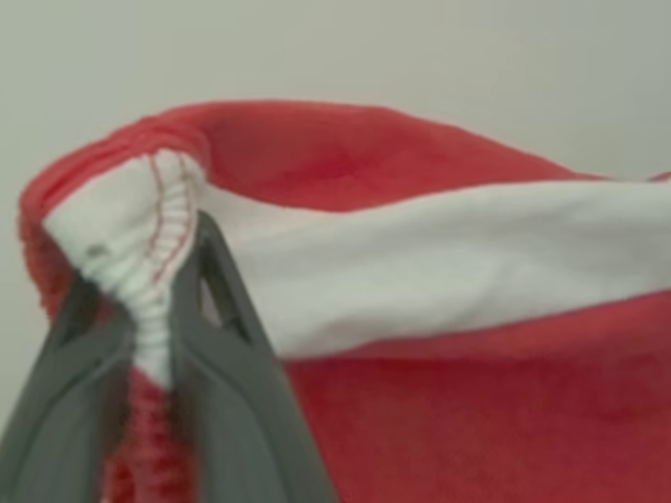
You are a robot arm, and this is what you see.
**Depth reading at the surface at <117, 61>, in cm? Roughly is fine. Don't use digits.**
Twenty-eight centimetres

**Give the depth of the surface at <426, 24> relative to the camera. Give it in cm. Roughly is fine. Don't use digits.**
Thirty-seven centimetres

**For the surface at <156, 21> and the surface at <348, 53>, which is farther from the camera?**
The surface at <348, 53>

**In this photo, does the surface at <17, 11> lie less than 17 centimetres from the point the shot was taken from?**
No

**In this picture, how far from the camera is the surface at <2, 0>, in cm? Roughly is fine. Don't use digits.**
Twenty-four centimetres

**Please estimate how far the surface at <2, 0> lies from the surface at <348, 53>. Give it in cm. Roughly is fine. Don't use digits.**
Seventeen centimetres

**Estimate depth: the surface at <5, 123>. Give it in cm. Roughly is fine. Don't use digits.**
Twenty-three centimetres

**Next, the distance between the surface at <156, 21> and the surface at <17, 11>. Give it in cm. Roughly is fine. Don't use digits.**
Six centimetres

